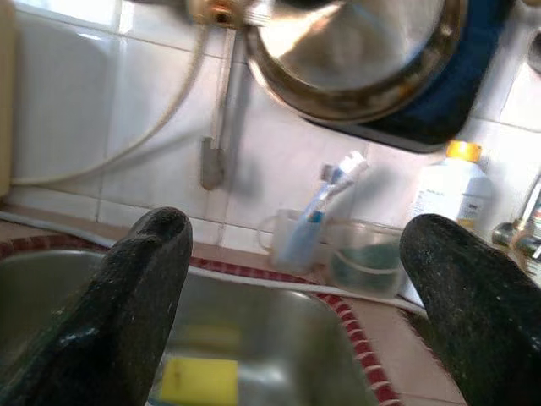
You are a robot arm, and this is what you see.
pixel (238, 189) distance from lens (centimetres) = 51.9
viewer distance to pixel (513, 354) (centimetres) = 5.9
farther of pixel (443, 29) and pixel (57, 151) = pixel (57, 151)
pixel (179, 343) observed depth (centimetres) = 46.6
camera distance pixel (232, 63) minus pixel (406, 238) (centimetres) = 37.0
